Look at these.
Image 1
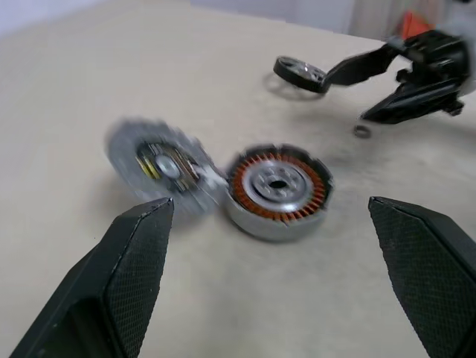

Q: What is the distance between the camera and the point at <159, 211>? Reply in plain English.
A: The depth of the point at <159, 211> is 9 centimeters.
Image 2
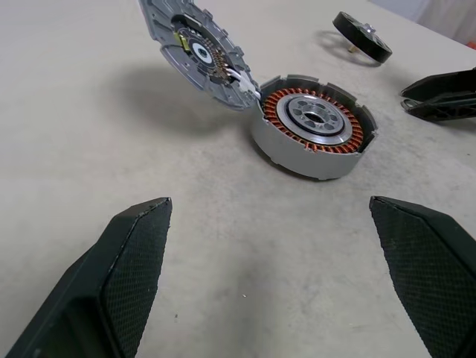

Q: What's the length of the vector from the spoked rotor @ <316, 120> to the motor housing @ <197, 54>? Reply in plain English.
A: From the spoked rotor @ <316, 120> to the motor housing @ <197, 54> it is 9 centimeters.
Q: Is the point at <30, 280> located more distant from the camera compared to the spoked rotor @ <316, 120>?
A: No.
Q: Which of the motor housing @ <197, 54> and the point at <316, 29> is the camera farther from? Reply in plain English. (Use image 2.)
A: Looking at the motor housing @ <197, 54> and the point at <316, 29>, the one further back is the point at <316, 29>.
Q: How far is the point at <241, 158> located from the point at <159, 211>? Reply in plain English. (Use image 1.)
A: The actual distance between the point at <241, 158> and the point at <159, 211> is close to 17 centimeters.
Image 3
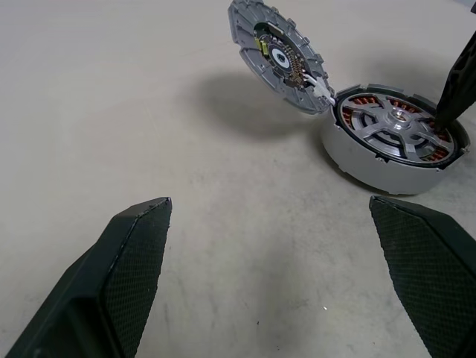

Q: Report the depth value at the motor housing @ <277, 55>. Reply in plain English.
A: The camera is separated from the motor housing @ <277, 55> by 20 centimeters.
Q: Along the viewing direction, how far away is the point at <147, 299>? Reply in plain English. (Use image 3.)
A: The distance from the camera to the point at <147, 299> is 8 centimeters.
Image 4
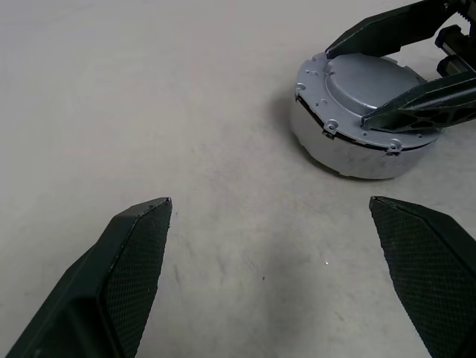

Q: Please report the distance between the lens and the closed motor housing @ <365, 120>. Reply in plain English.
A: The closed motor housing @ <365, 120> is at a depth of 15 centimeters.
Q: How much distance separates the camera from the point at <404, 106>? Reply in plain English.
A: By my estimate, the point at <404, 106> is 14 centimeters from the camera.
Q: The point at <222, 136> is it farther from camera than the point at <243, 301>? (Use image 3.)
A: Yes.
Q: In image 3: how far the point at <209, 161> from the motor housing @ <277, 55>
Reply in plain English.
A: As the crow flies, the point at <209, 161> to the motor housing @ <277, 55> is 9 centimeters.
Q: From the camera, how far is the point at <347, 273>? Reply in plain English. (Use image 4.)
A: From where the picture was taken, the point at <347, 273> is about 14 centimeters away.
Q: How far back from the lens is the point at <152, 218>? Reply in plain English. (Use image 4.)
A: Measured from the camera, the point at <152, 218> is 8 centimeters away.
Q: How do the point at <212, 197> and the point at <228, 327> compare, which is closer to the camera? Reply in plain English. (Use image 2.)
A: For the point at <212, 197> versus the point at <228, 327>, closer to the camera is the point at <228, 327>.
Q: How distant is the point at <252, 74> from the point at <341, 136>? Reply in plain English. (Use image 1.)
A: The actual distance between the point at <341, 136> and the point at <252, 74> is close to 17 centimeters.
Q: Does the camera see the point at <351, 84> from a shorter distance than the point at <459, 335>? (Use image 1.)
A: No.
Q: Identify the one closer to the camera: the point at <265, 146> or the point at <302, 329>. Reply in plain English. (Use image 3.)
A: From the camera's viewpoint, the closer of the point at <265, 146> and the point at <302, 329> is the point at <302, 329>.
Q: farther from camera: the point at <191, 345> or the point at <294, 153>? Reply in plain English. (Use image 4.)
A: Comparing how far the point at <191, 345> and the point at <294, 153> are from the camera, the farther is the point at <294, 153>.
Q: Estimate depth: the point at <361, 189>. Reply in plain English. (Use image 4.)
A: The estimated depth of the point at <361, 189> from the camera is 17 centimeters.
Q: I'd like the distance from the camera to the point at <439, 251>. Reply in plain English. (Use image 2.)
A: In camera coordinates, the point at <439, 251> has a depth of 7 centimeters.
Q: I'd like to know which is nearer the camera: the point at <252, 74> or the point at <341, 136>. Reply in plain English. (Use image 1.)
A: Looking at the point at <252, 74> and the point at <341, 136>, what sits nearer the lens is the point at <341, 136>.
